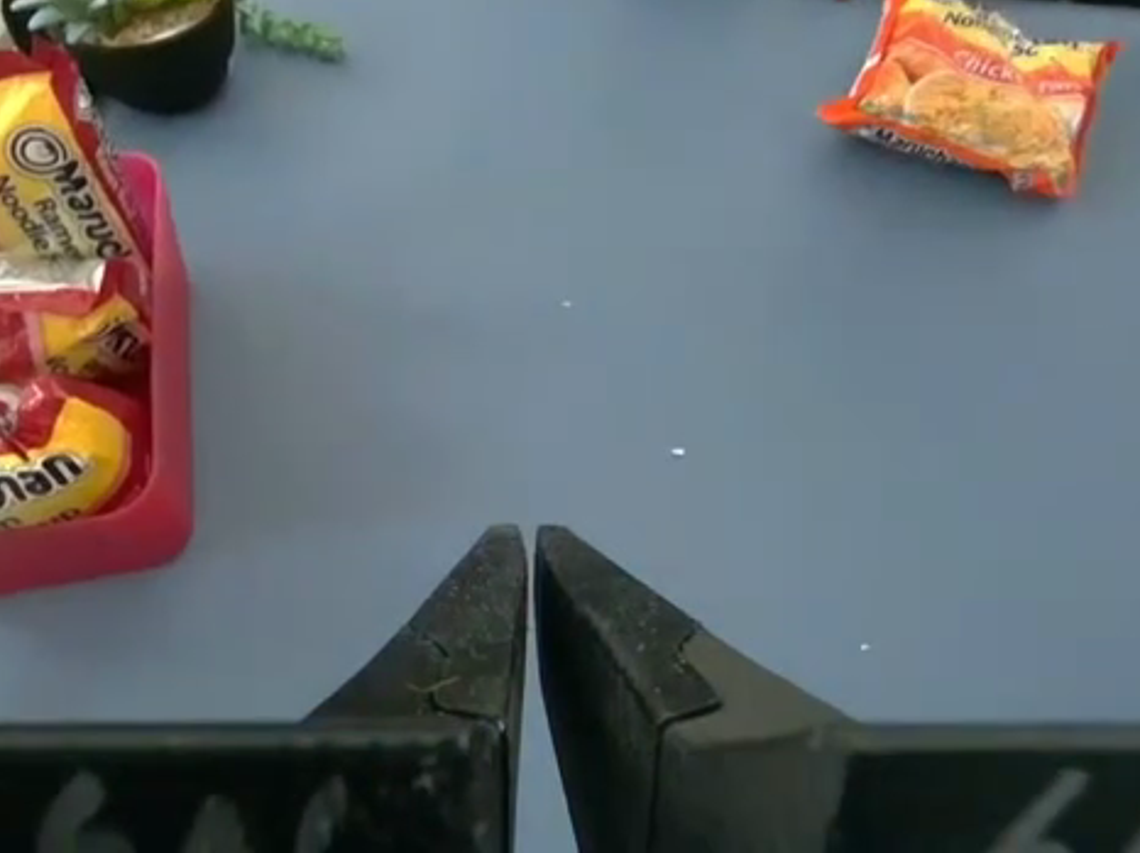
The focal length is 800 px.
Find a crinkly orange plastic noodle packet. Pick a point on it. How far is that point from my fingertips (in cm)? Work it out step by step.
Where the fingertips would meet: at (530, 559), depth ≈ 11.0 cm
Crinkly orange plastic noodle packet: at (974, 96), depth ≈ 42.3 cm
Forward = object depth - fingertip depth = 42.3 - 11.0 = 31.3 cm
Right of the fingertips ≈ 26.9 cm
Down from the fingertips ≈ -19.5 cm
Straight-line distance = sqrt(forward^2 + right^2 + down^2) = sqrt(31.3^2 + 26.9^2 + (-19.5)^2) = 45.6 cm
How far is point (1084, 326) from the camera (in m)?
0.393
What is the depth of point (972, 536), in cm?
33.6
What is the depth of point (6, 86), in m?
0.296
